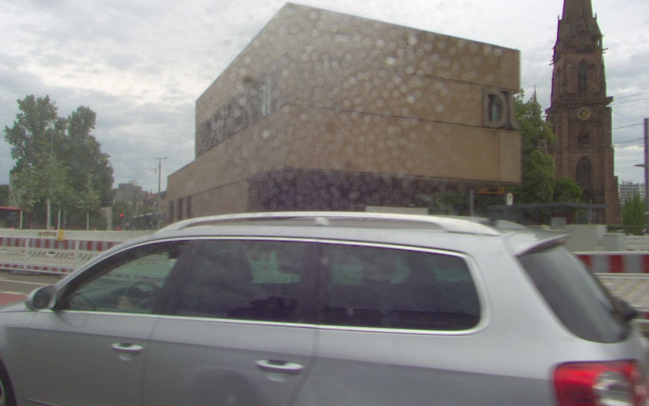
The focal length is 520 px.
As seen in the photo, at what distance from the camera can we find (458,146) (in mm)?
17573

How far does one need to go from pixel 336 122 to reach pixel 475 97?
5.52 meters

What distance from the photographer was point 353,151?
15.8 meters

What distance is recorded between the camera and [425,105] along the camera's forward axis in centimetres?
1703

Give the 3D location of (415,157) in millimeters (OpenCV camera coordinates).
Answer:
(2899, -1394, 16782)

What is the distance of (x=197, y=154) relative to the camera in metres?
26.3

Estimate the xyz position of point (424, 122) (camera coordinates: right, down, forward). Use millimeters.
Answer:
(3260, -2540, 17041)

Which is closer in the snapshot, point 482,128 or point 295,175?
point 295,175

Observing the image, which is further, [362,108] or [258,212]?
[258,212]

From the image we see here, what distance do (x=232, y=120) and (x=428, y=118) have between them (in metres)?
7.73

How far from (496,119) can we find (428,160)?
12.0 feet

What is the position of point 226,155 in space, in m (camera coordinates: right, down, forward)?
(-4.03, -1.87, 20.97)

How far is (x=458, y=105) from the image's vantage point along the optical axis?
1769 cm

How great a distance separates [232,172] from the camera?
20090 mm

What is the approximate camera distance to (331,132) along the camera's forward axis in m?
15.5

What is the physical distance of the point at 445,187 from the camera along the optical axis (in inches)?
775

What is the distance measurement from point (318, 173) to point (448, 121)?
5.21 m

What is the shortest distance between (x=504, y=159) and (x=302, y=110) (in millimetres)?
7818

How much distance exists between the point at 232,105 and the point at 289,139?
6.65 m

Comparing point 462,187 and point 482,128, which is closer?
point 482,128

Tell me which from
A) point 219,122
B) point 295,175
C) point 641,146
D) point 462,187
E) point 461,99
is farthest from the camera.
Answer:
point 641,146

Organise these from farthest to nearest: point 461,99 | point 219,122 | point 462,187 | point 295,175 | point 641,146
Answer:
point 641,146
point 219,122
point 462,187
point 461,99
point 295,175

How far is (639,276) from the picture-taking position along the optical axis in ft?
23.7
